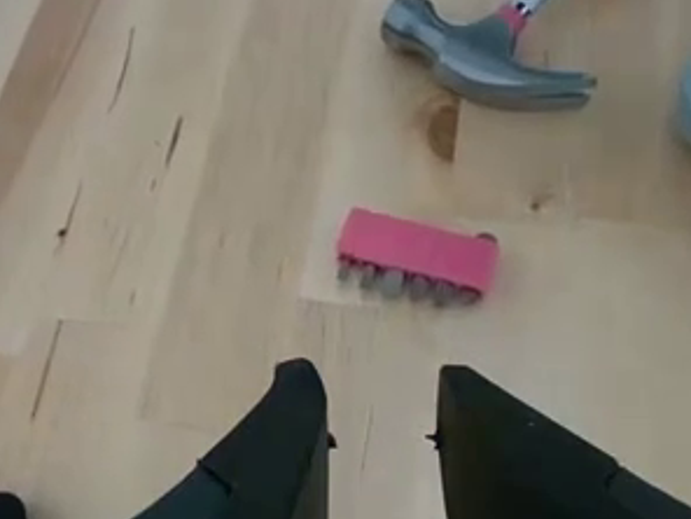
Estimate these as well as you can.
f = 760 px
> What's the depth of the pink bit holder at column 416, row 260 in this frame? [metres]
0.241
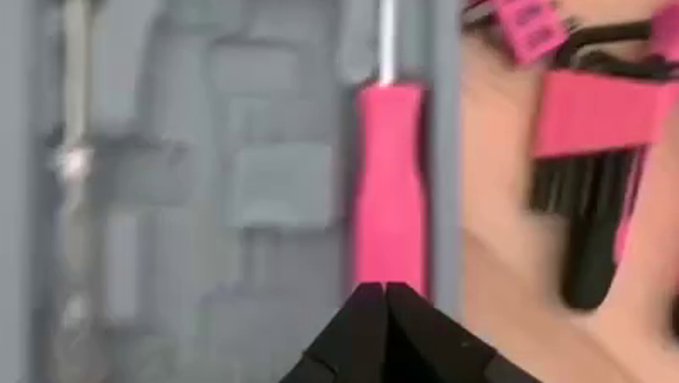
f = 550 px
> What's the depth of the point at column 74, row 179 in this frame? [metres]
0.146
